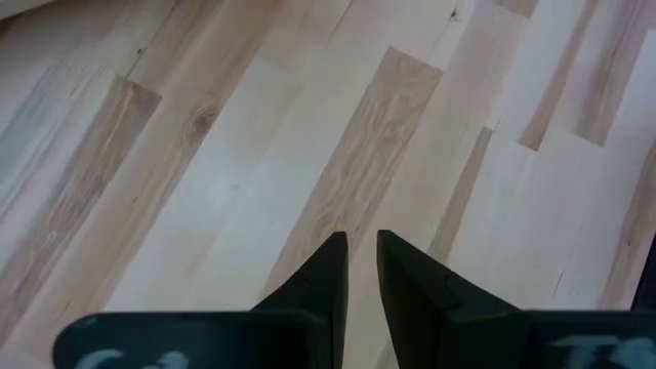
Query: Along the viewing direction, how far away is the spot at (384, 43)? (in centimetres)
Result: From the lens, the spot at (384, 43) is about 25.7 cm away.
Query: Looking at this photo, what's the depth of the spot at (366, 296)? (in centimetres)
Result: From the lens, the spot at (366, 296) is about 22.5 cm away.
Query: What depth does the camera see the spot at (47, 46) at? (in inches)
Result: The spot at (47, 46) lies at roughly 9.8 in from the camera.
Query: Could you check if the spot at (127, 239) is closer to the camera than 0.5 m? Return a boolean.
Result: true
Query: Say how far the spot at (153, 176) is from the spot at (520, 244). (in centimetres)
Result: The vector from the spot at (153, 176) to the spot at (520, 244) has a length of 26.5 cm.
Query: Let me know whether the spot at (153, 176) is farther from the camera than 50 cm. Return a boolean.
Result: false
